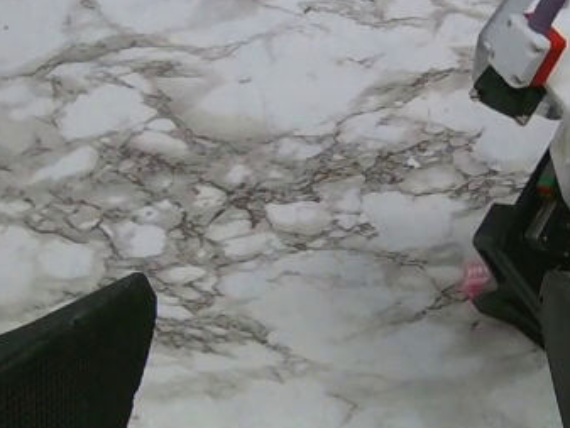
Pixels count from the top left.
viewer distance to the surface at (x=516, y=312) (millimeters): 328
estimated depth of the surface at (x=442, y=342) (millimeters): 372
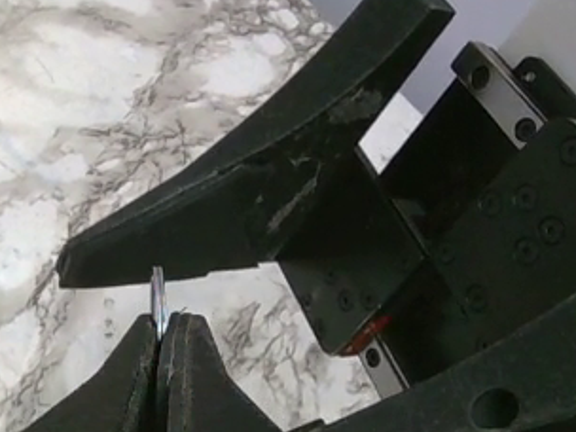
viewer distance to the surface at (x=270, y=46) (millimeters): 611
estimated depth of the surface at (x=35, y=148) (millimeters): 430
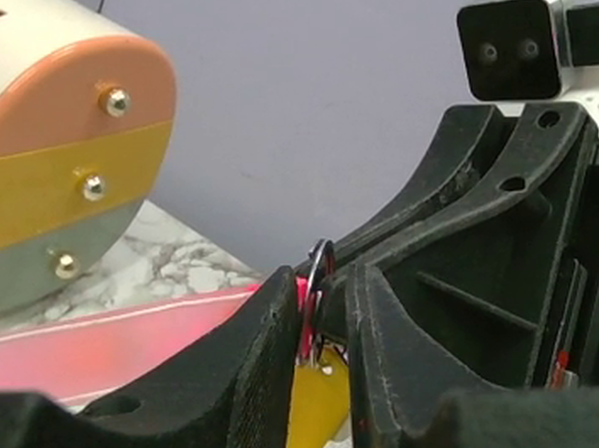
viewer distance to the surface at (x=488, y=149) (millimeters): 223
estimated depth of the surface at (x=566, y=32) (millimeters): 239
